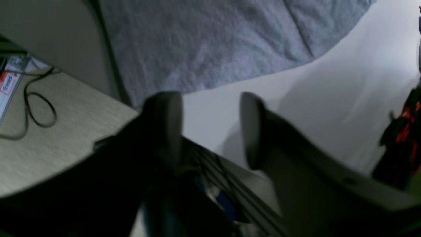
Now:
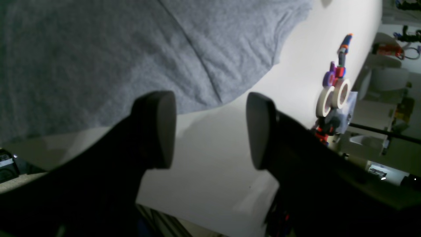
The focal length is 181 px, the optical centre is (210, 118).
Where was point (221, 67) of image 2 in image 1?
[311, 14]
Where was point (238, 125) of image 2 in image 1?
[332, 84]
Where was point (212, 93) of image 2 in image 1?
[302, 47]
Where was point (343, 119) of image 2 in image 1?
out of view
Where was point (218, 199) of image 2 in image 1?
hidden
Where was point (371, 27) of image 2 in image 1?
out of view
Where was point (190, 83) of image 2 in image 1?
[280, 37]
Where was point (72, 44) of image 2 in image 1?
[179, 11]
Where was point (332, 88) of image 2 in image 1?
out of view
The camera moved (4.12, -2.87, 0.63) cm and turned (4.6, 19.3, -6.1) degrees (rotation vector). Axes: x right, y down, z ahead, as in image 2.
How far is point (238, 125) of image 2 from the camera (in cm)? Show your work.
In image 1: (332, 84)
Lens distortion: small
With the camera's turn undone = (332, 84) rotated by (-4.6, -19.3, 6.1) degrees = (259, 111)
Parallax in x = 259 − 238 = 21 px
Pixels from centre = 259 − 210 = 49 px
Depth = (focal length × move right − pixels from centre × move ahead) ÷ parallax = (181 × 4.12 − 49 × 0.63) ÷ 21 = (745.72 − 30.87) ÷ 21 = 714.85 ÷ 21 = 34.0 cm
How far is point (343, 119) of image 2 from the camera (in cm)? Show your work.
In image 1: out of view, so can't triangulate
Depth by eye ≈ 79.3 cm
